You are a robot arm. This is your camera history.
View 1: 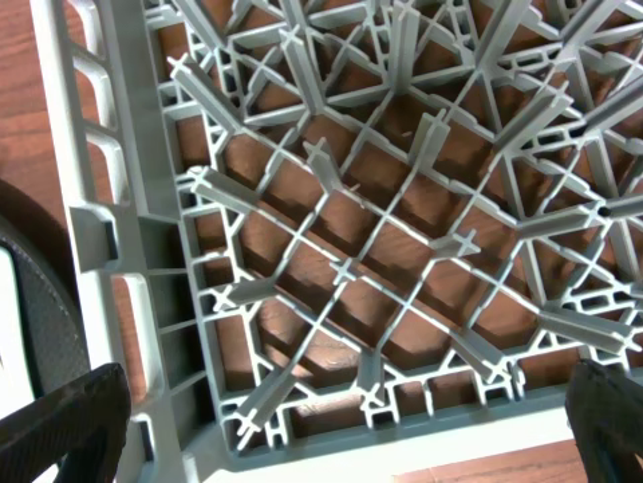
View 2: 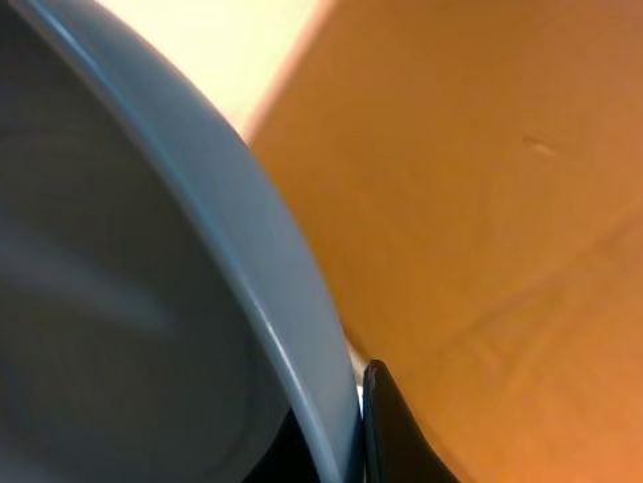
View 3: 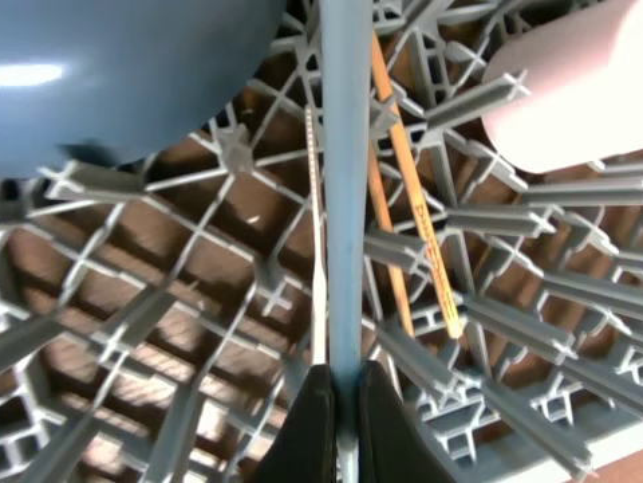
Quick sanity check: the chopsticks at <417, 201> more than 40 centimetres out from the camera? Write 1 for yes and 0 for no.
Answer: 0
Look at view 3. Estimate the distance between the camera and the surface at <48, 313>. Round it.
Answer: around 21 centimetres
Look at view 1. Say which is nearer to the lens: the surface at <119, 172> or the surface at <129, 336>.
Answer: the surface at <119, 172>
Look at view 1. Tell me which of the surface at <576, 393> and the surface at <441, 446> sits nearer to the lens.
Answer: the surface at <576, 393>
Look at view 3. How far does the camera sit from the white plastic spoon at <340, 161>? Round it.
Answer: around 8 centimetres
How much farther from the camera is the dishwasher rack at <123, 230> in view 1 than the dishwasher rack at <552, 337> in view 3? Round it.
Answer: 5 centimetres
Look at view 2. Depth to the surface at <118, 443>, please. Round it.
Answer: around 14 centimetres
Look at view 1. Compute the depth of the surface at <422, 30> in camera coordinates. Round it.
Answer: around 26 centimetres
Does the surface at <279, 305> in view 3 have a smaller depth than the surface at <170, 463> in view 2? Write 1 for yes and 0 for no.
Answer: 0
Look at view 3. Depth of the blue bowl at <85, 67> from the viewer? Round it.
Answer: around 14 centimetres
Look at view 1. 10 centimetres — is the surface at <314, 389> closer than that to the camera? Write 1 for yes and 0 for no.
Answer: 0
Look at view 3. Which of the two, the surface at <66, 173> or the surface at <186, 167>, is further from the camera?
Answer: the surface at <186, 167>
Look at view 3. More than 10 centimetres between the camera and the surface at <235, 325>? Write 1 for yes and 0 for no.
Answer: 1
